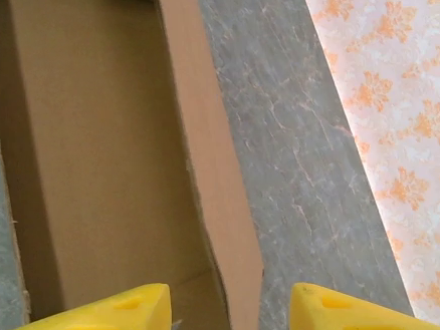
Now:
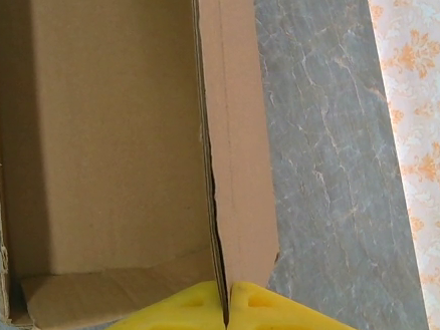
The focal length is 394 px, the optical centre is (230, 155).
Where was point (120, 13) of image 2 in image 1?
[109, 87]
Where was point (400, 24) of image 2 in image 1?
[354, 67]
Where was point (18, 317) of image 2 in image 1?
out of view
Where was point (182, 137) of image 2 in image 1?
[172, 186]
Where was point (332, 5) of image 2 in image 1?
[291, 58]
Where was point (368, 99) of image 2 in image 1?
[335, 136]
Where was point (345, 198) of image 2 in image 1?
[325, 226]
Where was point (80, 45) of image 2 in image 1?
[79, 117]
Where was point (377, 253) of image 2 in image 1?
[362, 274]
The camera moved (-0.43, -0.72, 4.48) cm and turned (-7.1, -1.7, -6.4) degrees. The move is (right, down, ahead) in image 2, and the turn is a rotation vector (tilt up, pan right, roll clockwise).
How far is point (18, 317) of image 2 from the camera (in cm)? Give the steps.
Match in image 1: out of view, so can't triangulate
Depth ≈ 20.7 cm
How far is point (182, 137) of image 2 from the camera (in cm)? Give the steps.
Match in image 1: (172, 186)
Lens distortion: small
Corrected for the turn = (172, 186) rotated by (7.1, 1.7, 6.4) degrees = (184, 131)
Shift in y = 131 − 137 = -6 px, too small to triangulate
Depth ≈ 29.0 cm
